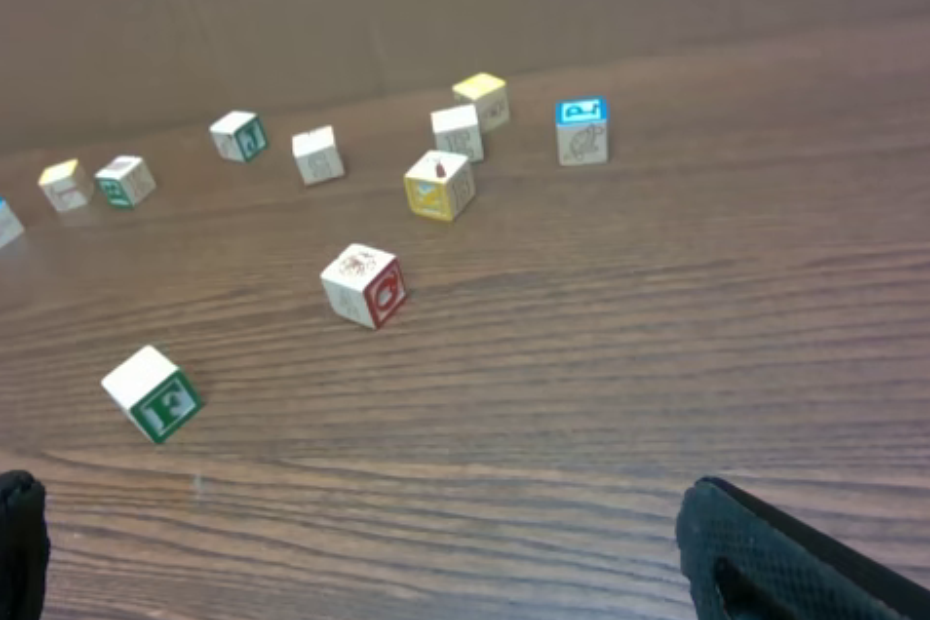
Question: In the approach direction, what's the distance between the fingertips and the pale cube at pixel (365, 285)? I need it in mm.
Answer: 214mm.

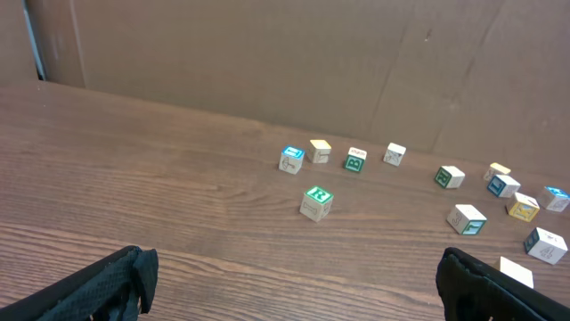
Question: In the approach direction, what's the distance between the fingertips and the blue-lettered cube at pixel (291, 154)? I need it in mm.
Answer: 338mm.

